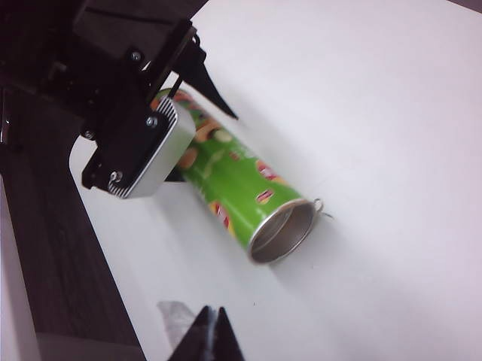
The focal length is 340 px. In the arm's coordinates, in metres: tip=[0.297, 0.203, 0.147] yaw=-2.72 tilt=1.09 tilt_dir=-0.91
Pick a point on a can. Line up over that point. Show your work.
Can: pixel (257, 206)
Where the gripper would land: (349, 346)
Gap right in the image ≈ -0.044 m
Gap up in the image ≈ 0.093 m
Image right, in the arm's axes = (cos(yaw), sin(yaw)) = (cos(-2.72), sin(-2.72)) = (-0.912, -0.409)
Image up, in the arm's axes = (-sin(yaw), cos(yaw)) = (0.409, -0.912)
Move = gap right * image right + gap up * image up = -0.044 * (-0.912, -0.409) + 0.093 * (0.409, -0.912) = (0.078, -0.067) m
Goal = tip + move = (0.297, 0.203) + (0.078, -0.067) = (0.375, 0.136) m
Distance to move = sqrt(0.078^2 + (-0.067)^2) = 0.103 m
Lined up to begin with (within 0.02 m)? 0.103 >= 0.02, so no
